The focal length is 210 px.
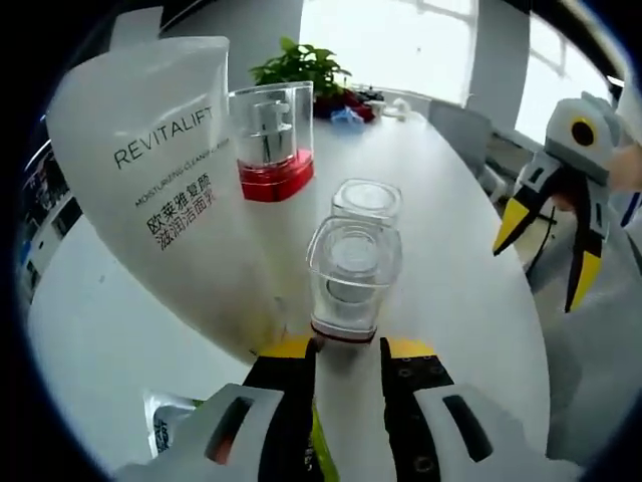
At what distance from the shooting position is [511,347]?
5.72 inches

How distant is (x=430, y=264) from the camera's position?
22.4cm

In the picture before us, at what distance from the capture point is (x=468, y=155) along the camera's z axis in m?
1.10

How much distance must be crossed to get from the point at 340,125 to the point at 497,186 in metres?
0.99

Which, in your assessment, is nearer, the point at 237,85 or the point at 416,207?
the point at 416,207

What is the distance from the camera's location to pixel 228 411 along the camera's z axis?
4.6cm

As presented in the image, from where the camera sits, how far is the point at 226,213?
0.198 feet

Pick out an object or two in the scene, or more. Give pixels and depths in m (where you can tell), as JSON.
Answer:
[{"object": "small clear-capped bottle", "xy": [351, 276]}, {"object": "red-collared pump bottle", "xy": [270, 142], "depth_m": 0.076}, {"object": "tall white tube", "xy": [166, 191], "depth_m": 0.036}]

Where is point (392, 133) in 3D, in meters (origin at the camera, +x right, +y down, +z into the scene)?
(0.180, -0.399, 0.652)

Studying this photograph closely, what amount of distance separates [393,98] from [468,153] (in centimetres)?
101.7

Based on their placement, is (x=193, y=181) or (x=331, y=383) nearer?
(x=193, y=181)

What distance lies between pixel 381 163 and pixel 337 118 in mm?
309

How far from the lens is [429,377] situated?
65 mm

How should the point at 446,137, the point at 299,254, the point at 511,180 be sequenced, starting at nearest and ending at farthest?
the point at 299,254, the point at 446,137, the point at 511,180

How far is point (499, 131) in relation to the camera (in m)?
1.44

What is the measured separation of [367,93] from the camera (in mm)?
1116

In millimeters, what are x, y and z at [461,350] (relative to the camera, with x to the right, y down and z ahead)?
(108, 92, 151)

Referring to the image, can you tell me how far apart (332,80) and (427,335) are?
0.91 metres
